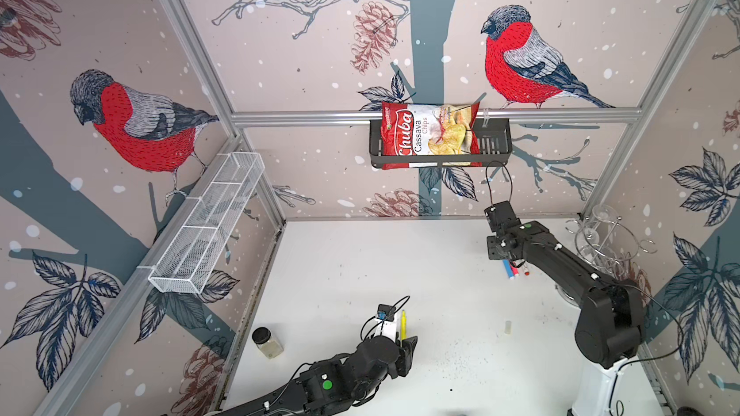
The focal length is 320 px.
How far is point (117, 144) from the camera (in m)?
0.62
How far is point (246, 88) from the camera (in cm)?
90.0
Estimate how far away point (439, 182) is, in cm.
117.4
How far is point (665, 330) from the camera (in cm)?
87.4
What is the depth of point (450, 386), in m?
0.84
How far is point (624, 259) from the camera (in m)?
1.04
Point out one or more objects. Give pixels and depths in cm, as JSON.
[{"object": "red cassava chips bag", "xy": [413, 135], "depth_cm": 89.8}, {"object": "black wire basket", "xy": [496, 140], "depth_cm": 96.3}, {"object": "small jar black lid", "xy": [261, 335], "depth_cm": 83.1}, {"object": "chrome spiral glass holder", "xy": [603, 241], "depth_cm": 116.2}]
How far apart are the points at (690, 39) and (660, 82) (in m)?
0.10
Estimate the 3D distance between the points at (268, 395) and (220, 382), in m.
0.52
